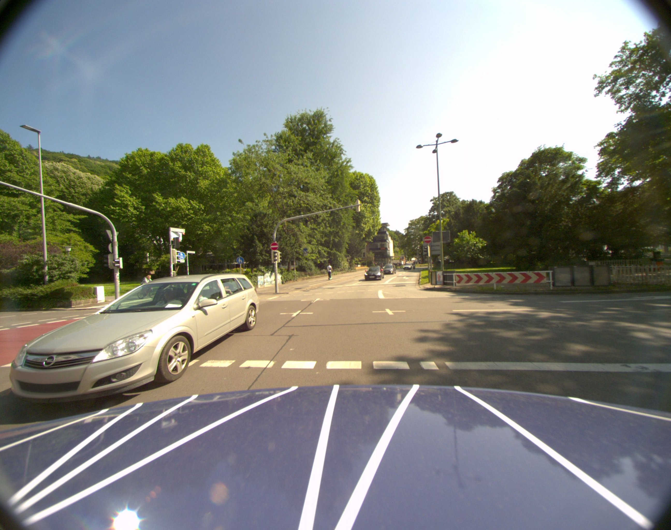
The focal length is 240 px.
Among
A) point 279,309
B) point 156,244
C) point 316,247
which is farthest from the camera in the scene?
point 156,244

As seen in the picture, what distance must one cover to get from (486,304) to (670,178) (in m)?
17.4

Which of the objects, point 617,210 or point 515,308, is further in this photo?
point 617,210

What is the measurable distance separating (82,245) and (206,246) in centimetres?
3153

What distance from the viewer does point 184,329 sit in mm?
3624

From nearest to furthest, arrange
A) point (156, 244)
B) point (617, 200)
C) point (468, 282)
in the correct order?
point (468, 282), point (617, 200), point (156, 244)

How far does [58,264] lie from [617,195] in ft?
137

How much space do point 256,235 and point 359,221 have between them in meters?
43.2

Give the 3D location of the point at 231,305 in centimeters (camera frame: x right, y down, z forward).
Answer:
(-228, 82, 512)

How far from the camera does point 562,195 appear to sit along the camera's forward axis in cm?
1838

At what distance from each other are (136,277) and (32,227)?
1827 inches

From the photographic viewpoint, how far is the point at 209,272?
59.1 metres

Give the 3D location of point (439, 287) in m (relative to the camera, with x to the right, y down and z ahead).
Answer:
(7.32, 1.38, 16.80)

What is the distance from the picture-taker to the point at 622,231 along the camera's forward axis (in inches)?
666

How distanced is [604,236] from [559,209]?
426 centimetres

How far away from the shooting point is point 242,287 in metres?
6.14

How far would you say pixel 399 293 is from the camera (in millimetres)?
13876

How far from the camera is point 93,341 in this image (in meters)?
3.02

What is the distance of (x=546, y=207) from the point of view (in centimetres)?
1897

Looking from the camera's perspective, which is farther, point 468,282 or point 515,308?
point 468,282

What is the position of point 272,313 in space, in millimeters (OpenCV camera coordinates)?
(-2529, 1795, 9331)

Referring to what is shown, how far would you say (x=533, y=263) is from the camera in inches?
821

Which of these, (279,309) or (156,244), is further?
(156,244)
